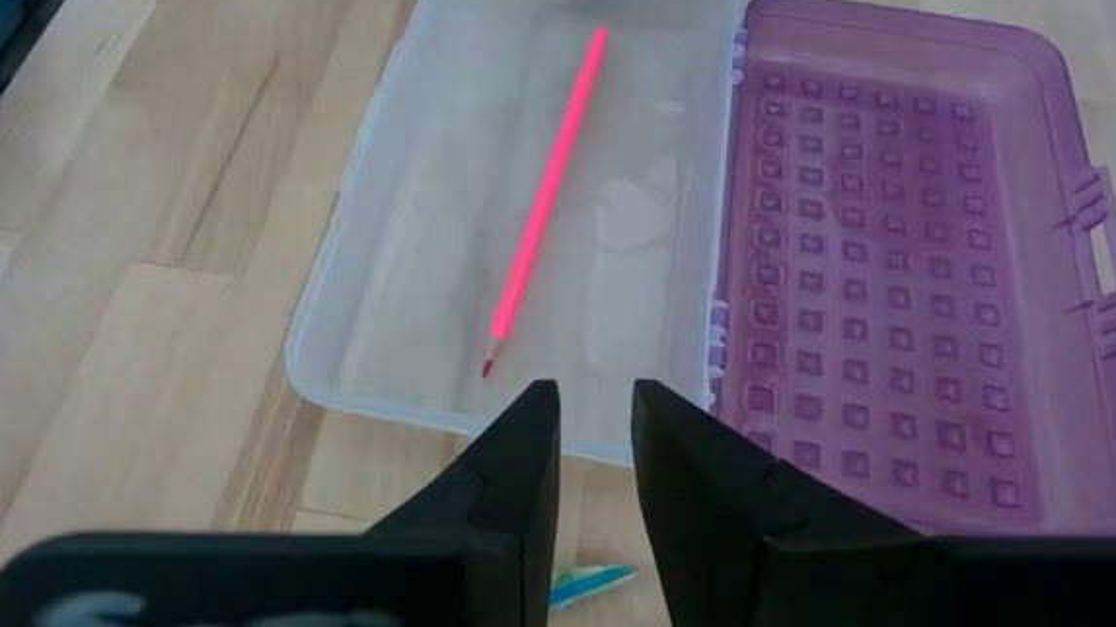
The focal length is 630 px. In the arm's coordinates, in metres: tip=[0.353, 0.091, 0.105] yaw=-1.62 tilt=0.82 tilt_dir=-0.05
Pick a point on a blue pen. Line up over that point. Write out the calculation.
Blue pen: at (591, 585)
Going straight down, the gripper lands at: (564, 502)
Gap right in the picture ≈ 0.008 m
Gap up in the picture ≈ -0.026 m
Picture right, in the arm's axes = (cos(yaw), sin(yaw)) = (cos(-1.62), sin(-1.62)) = (-0.049, -0.999)
Picture up, in the arm's axes = (-sin(yaw), cos(yaw)) = (0.999, -0.049)
Move = gap right * picture right + gap up * picture up = 0.008 * (-0.049, -0.999) + (-0.026) * (0.999, -0.049) = (-0.026, -0.007) m
New position = tip + move = (0.353, 0.091) + (-0.026, -0.007) = (0.327, 0.084) m
Distance to move = sqrt((-0.026)^2 + (-0.007)^2) = 0.027 m
Lined up before moving (within 0.02 m)? 0.027 >= 0.02, so no
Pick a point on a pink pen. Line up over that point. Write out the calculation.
Pink pen: at (544, 209)
Going straight down, the gripper lands at: (564, 502)
Gap right in the picture ≈ -0.007 m
Gap up in the picture ≈ 0.114 m
Picture right, in the arm's axes = (cos(yaw), sin(yaw)) = (cos(-1.62), sin(-1.62)) = (-0.049, -0.999)
Picture up, in the arm's axes = (-sin(yaw), cos(yaw)) = (0.999, -0.049)
Move = gap right * picture right + gap up * picture up = -0.007 * (-0.049, -0.999) + 0.114 * (0.999, -0.049) = (0.114, 0.001) m
New position = tip + move = (0.353, 0.091) + (0.114, 0.001) = (0.467, 0.092) m
Distance to move = sqrt(0.114^2 + 0.001^2) = 0.114 m
Lined up before moving (within 0.02 m)? 0.114 >= 0.02, so no
